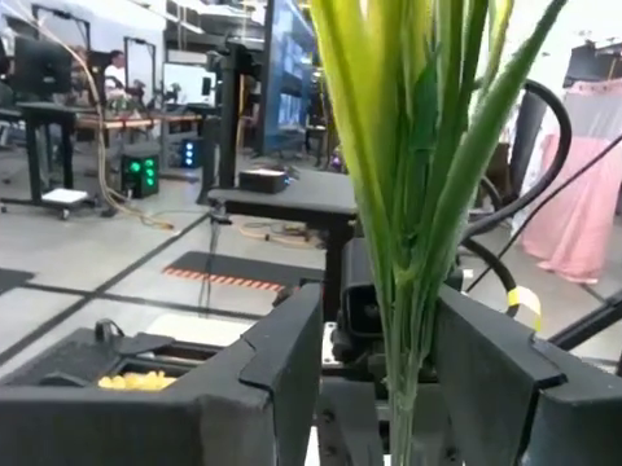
Which one's further back, the spot at (119, 110) or the spot at (57, 44)? -> the spot at (119, 110)
Next: depth of the spot at (16, 312) minus depth of the spot at (464, 368). Roughly is fine. -> ~2.3 m
Roughly how far is the spot at (57, 44) from the spot at (119, 110) in the actual scene? Roughly is fine. -> ~1.0 m
How far does the camera sit from the spot at (68, 325)? Roughly is fine. -> ~2.3 m
What's the depth to the spot at (388, 313)? Roughly is fine. -> ~0.1 m
